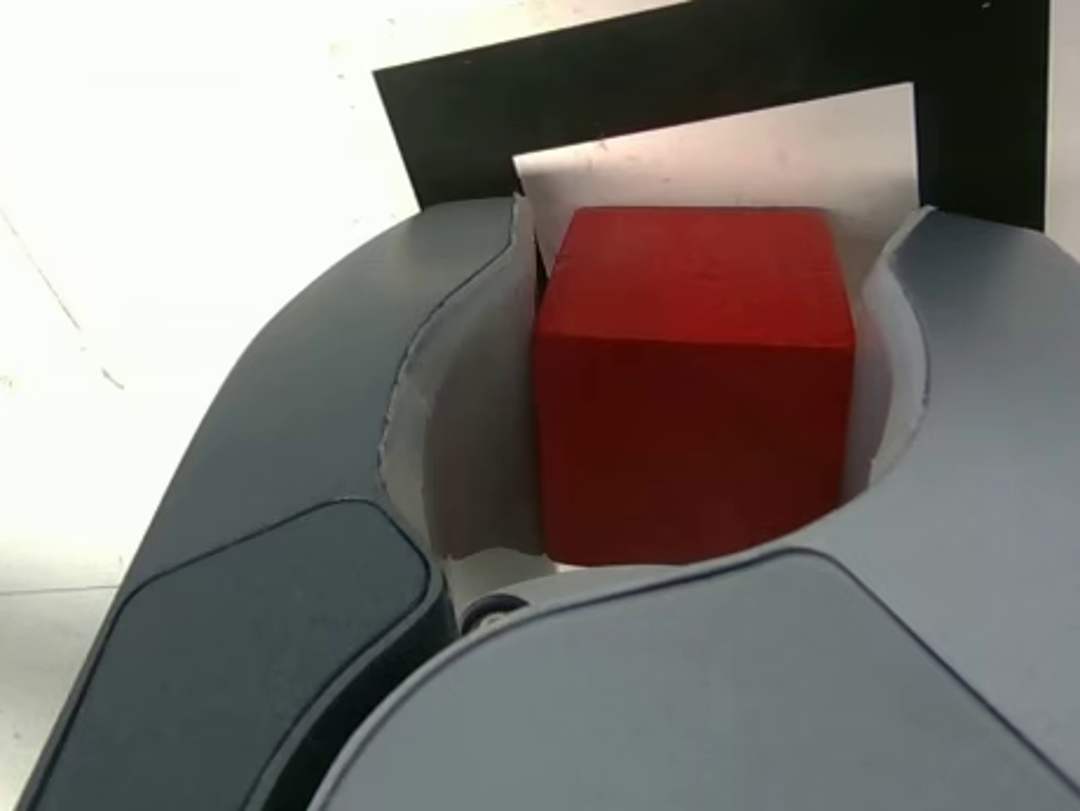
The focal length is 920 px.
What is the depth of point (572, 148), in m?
0.146
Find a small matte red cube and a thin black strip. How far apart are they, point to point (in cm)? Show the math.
Small matte red cube: pixel (694, 326), depth ≈ 11.5 cm
Thin black strip: pixel (949, 22), depth ≈ 12.8 cm
Offset across the image ≈ 5.7 cm
Depth offset = 12.8 − 11.5 = 1.3 cm
Distance = √(offset across the image² + depth offset²) = √(5.7² + 1.3²) = 5.8 cm
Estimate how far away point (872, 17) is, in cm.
12.9
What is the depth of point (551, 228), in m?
0.154
